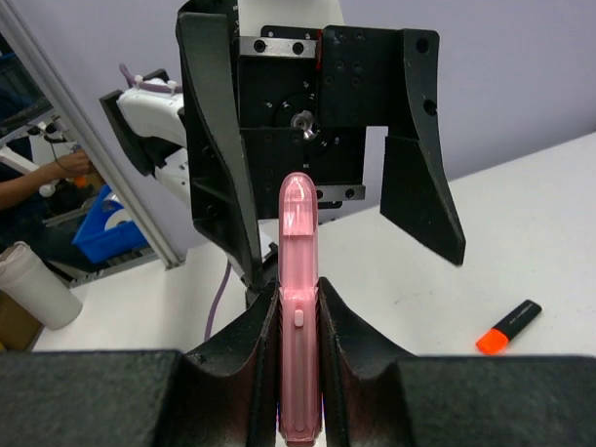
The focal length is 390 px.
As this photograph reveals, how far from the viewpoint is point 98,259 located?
1071 millimetres

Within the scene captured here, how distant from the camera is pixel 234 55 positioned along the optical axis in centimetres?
19.5

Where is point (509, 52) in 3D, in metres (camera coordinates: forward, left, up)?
(0.712, -0.397, 0.321)

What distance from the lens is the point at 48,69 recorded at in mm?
629

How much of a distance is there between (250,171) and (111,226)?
3.342 feet

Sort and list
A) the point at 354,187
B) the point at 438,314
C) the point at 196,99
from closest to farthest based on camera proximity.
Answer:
the point at 196,99 < the point at 354,187 < the point at 438,314

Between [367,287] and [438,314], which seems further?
[367,287]

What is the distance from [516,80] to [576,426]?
2.863ft

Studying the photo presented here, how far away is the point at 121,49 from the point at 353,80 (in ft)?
1.931

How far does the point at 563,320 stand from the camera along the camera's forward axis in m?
0.492

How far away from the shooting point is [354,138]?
8.82 inches

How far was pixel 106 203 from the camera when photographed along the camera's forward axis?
1.186 m

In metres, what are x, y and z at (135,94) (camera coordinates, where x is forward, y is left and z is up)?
(0.457, 0.193, 0.153)

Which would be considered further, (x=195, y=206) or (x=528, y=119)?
(x=528, y=119)

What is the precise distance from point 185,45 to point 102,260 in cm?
105.1

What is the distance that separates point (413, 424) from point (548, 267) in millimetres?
645

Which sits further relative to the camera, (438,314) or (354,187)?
(438,314)

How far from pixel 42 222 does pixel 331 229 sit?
1185 millimetres

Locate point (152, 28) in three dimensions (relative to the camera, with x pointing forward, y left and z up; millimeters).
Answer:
(633, 239, 319)

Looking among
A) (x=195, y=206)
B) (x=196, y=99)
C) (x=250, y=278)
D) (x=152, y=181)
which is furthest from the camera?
(x=152, y=181)

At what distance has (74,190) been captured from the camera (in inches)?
54.59

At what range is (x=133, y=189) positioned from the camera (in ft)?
2.512

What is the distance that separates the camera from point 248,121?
21.0cm
